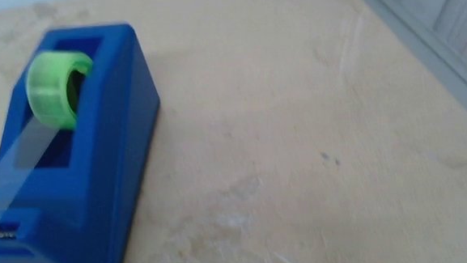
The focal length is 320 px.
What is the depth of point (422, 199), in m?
0.181
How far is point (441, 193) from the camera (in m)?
0.182
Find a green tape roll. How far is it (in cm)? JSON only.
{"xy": [57, 73], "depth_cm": 15.5}
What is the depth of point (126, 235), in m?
0.179
